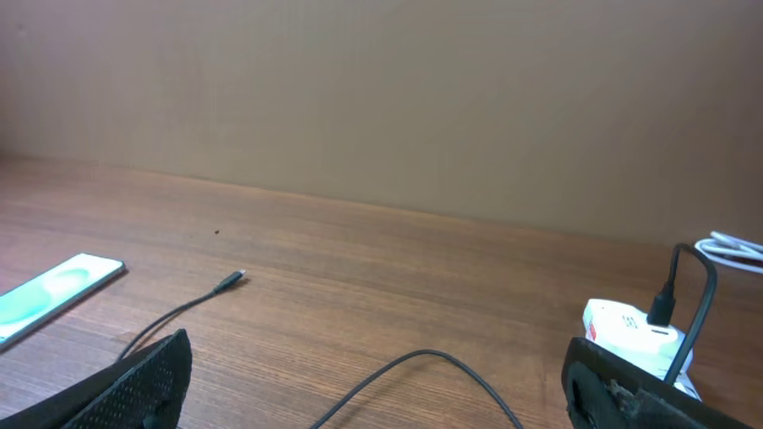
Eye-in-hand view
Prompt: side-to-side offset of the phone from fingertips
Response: Left 34 cm.

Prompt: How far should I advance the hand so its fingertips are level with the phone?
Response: 24 cm.

